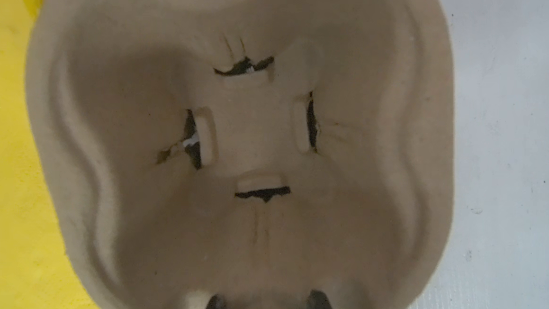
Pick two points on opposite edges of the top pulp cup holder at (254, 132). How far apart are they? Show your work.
Actual size ~ 10.1 cm
Opposite edges: (40, 157), (454, 157)
Size in pixels = 454 - 40 = 414 px
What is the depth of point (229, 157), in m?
0.14
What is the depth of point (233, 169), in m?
0.14
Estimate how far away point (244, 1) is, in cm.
8.3
